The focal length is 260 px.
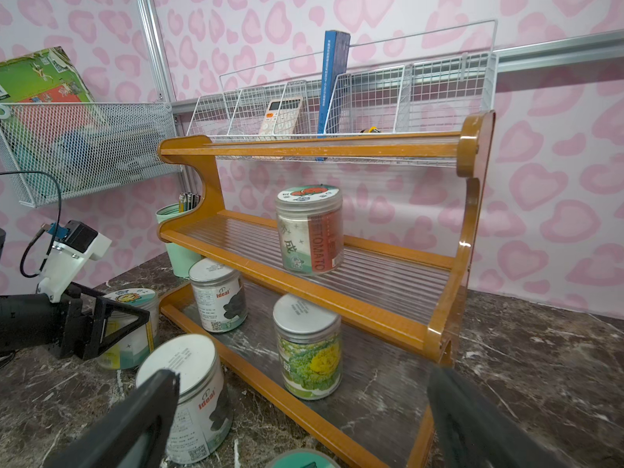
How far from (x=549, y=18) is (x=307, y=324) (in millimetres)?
548

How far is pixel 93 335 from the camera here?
29.9 centimetres

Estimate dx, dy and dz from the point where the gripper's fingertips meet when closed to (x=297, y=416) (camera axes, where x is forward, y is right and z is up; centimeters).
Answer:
(21.1, -1.4, -14.9)

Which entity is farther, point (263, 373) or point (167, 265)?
point (167, 265)

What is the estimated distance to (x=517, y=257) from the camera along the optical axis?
51.4 centimetres

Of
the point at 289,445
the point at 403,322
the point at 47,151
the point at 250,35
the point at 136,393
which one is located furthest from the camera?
the point at 250,35

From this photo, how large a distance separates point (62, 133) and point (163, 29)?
1.338 ft

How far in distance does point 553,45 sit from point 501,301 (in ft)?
1.233

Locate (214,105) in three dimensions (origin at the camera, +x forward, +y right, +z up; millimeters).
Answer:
(680, -259, 315)

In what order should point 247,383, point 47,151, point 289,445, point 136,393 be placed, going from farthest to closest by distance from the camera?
point 47,151 → point 247,383 → point 289,445 → point 136,393

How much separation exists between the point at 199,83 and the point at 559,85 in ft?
2.577

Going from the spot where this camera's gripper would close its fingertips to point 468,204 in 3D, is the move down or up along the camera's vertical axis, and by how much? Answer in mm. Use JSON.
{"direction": "up", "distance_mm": 78}

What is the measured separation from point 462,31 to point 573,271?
0.432 m

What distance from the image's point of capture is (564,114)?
0.423 meters

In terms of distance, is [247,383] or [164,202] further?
[164,202]

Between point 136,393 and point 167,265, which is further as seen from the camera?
point 167,265

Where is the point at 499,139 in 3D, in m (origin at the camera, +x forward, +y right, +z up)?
(0.470, 0.322, 0.152)

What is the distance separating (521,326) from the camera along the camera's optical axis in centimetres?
44.1

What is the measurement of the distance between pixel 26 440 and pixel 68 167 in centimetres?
47.1

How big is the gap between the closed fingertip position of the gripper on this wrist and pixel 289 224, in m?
0.219

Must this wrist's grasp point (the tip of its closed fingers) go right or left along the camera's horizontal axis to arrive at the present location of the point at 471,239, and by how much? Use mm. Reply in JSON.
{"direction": "right", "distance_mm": 162}

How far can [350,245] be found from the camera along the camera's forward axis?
1.258 feet

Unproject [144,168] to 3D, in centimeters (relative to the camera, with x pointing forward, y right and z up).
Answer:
(66.6, -44.1, 16.1)

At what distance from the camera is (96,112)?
1.916 ft

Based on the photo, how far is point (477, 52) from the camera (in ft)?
1.471

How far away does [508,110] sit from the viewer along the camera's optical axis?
0.453m

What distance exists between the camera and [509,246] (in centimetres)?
51.5
